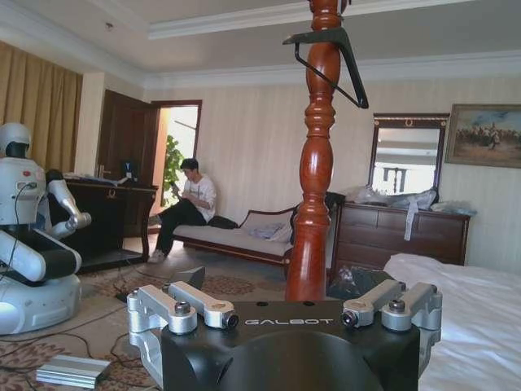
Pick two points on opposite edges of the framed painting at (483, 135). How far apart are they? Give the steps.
Actual size ~ 60.0 cm
Edge pixels: (483, 165), (484, 105)
Size in pixels = sqrt((484 - 483)**2 + (165 - 105)**2) = 60 px
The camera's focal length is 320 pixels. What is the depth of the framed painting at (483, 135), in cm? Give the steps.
Depth = focal length * actual size / size in pixels = 320 * 60.0 / 60 = 320.0 cm
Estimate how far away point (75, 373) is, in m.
1.31
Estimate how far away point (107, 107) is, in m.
4.27
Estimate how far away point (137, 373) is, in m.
1.44
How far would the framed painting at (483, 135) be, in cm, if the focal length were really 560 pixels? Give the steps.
Depth = focal length * actual size / size in pixels = 560 * 60.0 / 60 = 560.0 cm
